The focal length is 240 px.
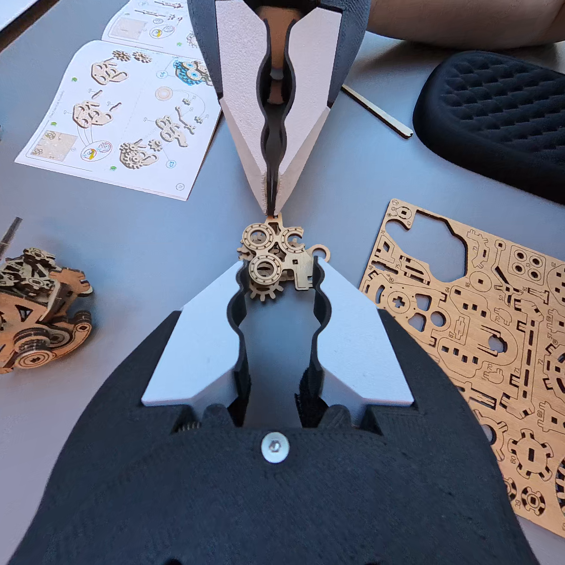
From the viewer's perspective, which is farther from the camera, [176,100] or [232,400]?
[176,100]

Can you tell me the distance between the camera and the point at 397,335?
8.2cm

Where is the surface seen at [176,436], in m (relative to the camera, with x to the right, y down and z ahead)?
(-0.023, 0.034, 0.052)

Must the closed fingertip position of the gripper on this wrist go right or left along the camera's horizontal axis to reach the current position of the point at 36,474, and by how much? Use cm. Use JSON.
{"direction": "left", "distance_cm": 13.0}

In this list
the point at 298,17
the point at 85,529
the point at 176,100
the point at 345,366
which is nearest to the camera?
the point at 85,529

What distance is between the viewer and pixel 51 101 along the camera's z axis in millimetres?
206

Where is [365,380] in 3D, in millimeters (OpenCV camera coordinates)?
(24, 28, 68)

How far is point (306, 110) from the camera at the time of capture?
0.425ft

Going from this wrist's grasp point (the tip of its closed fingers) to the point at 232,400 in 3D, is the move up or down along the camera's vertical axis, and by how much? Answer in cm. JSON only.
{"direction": "down", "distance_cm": 5.1}

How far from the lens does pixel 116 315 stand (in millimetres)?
153

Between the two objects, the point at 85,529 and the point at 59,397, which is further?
the point at 59,397

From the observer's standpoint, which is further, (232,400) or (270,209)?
(270,209)

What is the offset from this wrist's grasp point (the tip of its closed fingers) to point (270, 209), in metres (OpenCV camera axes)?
(-0.007, -0.032, -0.001)

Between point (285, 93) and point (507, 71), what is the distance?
220mm

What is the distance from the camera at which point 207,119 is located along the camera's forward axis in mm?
204

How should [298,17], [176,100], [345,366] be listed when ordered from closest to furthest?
[345,366] → [298,17] → [176,100]

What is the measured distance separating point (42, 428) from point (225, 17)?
0.24 metres

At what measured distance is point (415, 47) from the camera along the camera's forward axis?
0.807 ft

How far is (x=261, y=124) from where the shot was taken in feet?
0.43

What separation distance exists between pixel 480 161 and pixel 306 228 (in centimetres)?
15.3

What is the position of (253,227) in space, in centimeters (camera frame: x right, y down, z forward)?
(-1.8, -3.5, 15.1)

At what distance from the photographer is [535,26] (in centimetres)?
22.3

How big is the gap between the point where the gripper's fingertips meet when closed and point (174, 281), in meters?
0.07

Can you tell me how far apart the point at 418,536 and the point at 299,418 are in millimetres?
107

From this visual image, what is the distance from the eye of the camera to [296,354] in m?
0.15

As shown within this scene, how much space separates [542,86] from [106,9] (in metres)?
0.43

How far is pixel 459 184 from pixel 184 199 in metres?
0.22
